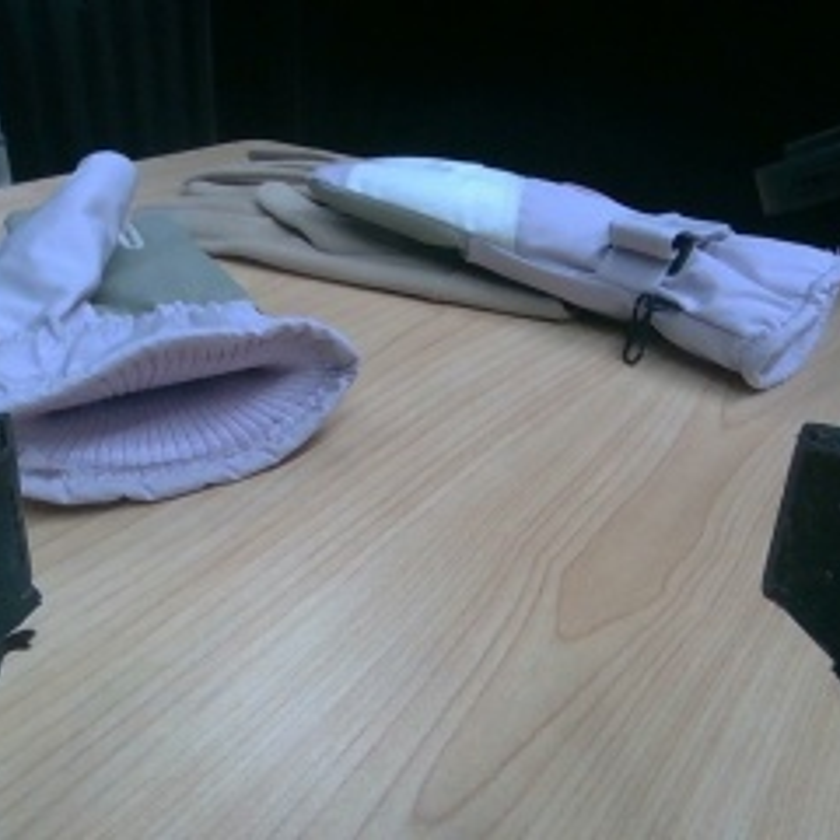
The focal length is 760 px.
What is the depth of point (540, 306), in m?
0.335
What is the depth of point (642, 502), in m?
0.224
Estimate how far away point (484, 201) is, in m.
0.341
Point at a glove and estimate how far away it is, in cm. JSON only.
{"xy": [736, 292], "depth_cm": 28.1}
